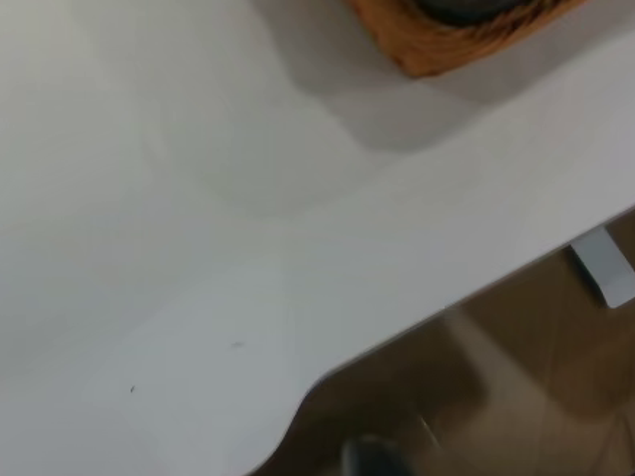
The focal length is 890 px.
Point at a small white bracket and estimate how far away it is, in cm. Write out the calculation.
Position in the image: (608, 268)
Endpoints: (591, 277), (624, 256)
Size in the image = √((624 - 591)² + (277 - 256)²) = 39 px
Actual size ≈ 6.2 cm
Depth = focal length · actual size / size in the image = 890 · 6.2 / 39 = 141.5 cm
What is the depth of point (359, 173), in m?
0.491
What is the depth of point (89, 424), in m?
0.443
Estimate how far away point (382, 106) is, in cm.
50.4
